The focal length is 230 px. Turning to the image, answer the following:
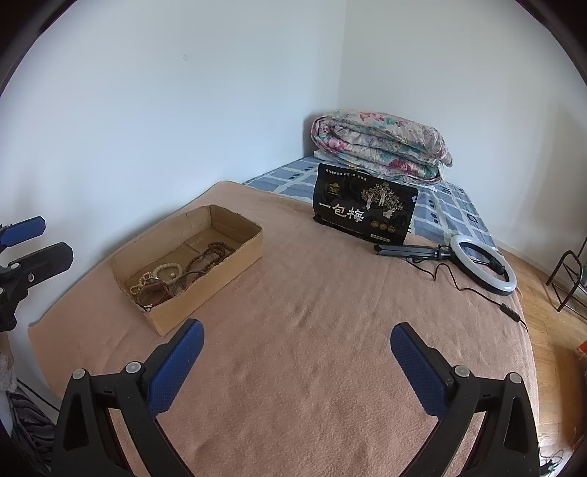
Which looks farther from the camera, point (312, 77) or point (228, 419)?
point (312, 77)

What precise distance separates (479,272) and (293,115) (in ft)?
3.267

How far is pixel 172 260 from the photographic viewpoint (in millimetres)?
401

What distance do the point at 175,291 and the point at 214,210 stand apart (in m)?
0.205

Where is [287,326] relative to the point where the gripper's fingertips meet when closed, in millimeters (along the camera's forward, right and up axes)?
(192, -13, -68)

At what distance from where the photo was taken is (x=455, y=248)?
489 mm

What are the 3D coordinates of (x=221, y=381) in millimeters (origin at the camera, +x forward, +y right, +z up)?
(242, -94, -159)

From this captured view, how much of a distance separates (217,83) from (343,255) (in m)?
0.612

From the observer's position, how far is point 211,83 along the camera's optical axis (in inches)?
18.90

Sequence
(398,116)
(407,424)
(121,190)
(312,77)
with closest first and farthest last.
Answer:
1. (407,424)
2. (121,190)
3. (312,77)
4. (398,116)

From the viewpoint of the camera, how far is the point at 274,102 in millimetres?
778

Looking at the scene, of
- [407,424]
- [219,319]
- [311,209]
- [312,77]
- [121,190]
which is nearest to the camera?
[407,424]

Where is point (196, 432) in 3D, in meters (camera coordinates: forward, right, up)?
(0.183, -0.115, -0.205)

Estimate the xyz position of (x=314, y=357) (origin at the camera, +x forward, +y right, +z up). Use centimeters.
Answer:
(28.1, 2.5, -13.8)

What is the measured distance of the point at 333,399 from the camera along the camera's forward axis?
23.5cm

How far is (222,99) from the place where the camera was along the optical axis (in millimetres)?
550

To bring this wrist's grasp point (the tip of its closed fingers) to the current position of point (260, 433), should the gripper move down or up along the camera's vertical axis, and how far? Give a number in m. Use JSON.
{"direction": "down", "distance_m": 0.164}

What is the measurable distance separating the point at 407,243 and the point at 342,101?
1324mm

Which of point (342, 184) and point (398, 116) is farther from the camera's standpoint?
point (398, 116)

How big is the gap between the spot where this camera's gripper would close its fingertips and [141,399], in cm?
9.5

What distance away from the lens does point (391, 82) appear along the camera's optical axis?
1081mm

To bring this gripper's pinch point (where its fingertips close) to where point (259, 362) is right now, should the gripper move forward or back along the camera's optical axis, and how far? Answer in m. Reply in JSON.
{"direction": "forward", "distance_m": 0.140}

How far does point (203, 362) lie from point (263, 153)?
0.818 metres

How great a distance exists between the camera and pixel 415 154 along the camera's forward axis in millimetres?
918

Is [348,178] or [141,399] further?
[348,178]

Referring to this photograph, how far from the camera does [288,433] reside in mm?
197

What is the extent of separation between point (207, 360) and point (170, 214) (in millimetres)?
455
